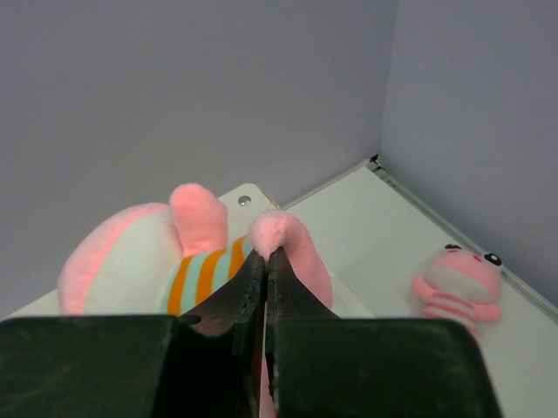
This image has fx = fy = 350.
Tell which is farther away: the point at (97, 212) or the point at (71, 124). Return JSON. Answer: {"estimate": "point at (97, 212)"}
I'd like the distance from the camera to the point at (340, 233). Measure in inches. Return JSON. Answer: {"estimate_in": 28.3}
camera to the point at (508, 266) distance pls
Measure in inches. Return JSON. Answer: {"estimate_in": 25.4}
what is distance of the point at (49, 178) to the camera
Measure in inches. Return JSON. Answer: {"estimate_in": 17.8}
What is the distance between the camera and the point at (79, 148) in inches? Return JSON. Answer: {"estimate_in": 17.7}
